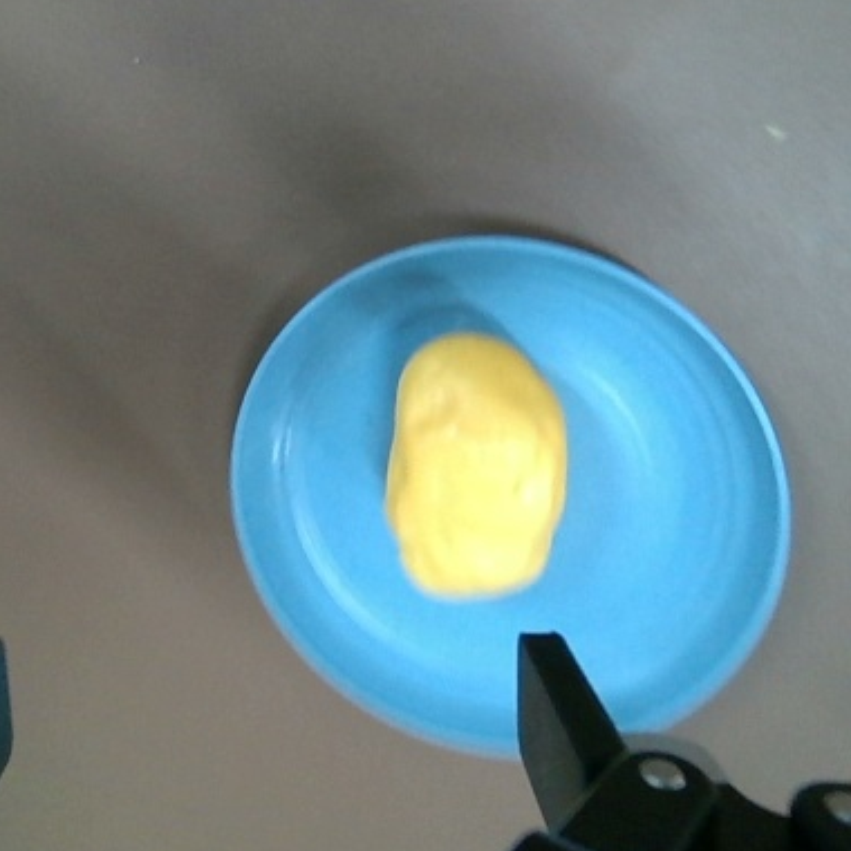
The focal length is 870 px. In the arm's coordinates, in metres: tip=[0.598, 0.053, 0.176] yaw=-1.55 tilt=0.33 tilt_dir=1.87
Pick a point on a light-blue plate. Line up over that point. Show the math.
Light-blue plate: at (661, 581)
Where the gripper would land: (403, 448)
Offset right in the picture ≈ 0.084 m
Offset up in the picture ≈ -0.055 m
Picture right, in the arm's axes = (cos(yaw), sin(yaw)) = (cos(-1.55), sin(-1.55)) = (0.021, -1.000)
Picture up, in the arm's axes = (-sin(yaw), cos(yaw)) = (1.000, 0.021)
Move = offset right × picture right + offset up × picture up = 0.084 × (0.021, -1.000) + (-0.055) × (1.000, 0.021) = (-0.053, -0.085) m
Target = tip + move = (0.598, 0.053) + (-0.053, -0.085) = (0.545, -0.032) m
Length of the move = √((-0.053)² + (-0.085)²) = 0.100 m
Lined up already (within 0.02 m)? 0.100 ≥ 0.02, so no
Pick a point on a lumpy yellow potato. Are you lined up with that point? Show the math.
Lumpy yellow potato: at (478, 473)
Where the gripper would land: (403, 448)
Offset right in the picture ≈ 0.025 m
Offset up in the picture ≈ -0.005 m
Picture right, in the arm's axes = (cos(yaw), sin(yaw)) = (cos(-1.55), sin(-1.55)) = (0.021, -1.000)
Picture up, in the arm's axes = (-sin(yaw), cos(yaw)) = (1.000, 0.021)
Move = offset right × picture right + offset up × picture up = 0.025 × (0.021, -1.000) + (-0.005) × (1.000, 0.021) = (-0.004, -0.025) m
Target = tip + move = (0.598, 0.053) + (-0.004, -0.025) = (0.594, 0.028) m
Length of the move = √((-0.004)² + (-0.025)²) = 0.025 m
Lined up (within 0.02 m)? 0.025 ≥ 0.02, so no
